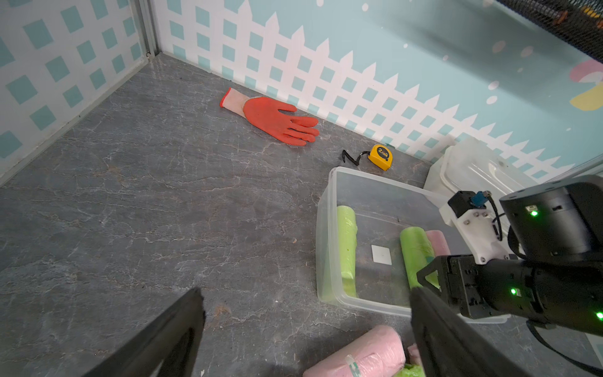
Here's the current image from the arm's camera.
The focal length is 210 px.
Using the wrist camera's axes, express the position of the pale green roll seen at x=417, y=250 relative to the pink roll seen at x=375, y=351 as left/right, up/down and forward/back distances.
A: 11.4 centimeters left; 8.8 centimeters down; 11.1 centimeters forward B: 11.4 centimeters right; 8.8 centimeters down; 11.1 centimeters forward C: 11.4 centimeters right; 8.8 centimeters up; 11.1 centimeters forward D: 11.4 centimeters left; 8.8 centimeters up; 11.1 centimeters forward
C
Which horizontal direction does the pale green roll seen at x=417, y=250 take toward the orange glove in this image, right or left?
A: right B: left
B
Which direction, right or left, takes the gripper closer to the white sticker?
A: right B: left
A
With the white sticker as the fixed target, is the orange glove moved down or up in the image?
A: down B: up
A
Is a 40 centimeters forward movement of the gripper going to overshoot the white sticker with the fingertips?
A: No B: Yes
B
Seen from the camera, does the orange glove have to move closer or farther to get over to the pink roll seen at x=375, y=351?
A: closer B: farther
A
